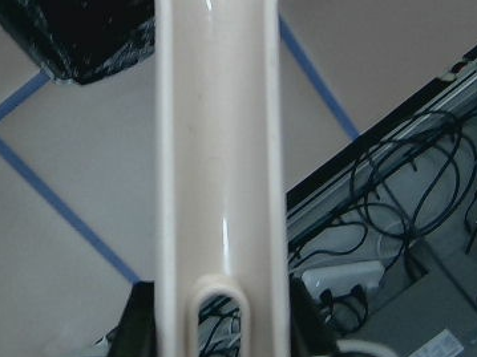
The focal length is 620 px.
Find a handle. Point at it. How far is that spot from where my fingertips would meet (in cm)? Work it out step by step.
Where the fingertips would meet: at (214, 319), depth ≈ 16.0 cm
Handle: at (221, 211), depth ≈ 15.5 cm
Ahead = object depth − fingertip depth = 15.5 − 16.0 = -0.5 cm
Right of the fingertips ≈ 0.1 cm
Down from the fingertips ≈ -2.9 cm
Total distance = √(ahead² + right² + down²) = √((-0.5)² + 0.1² + (-2.9)²) = 2.9 cm
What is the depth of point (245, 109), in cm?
15.5
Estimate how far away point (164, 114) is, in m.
0.150
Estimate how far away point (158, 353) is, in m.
0.132
